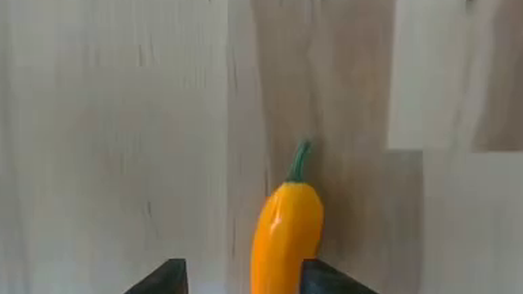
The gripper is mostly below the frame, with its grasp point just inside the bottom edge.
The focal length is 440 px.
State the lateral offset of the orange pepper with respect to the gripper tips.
right 0.01 metres
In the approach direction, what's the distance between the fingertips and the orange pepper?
0.01 metres
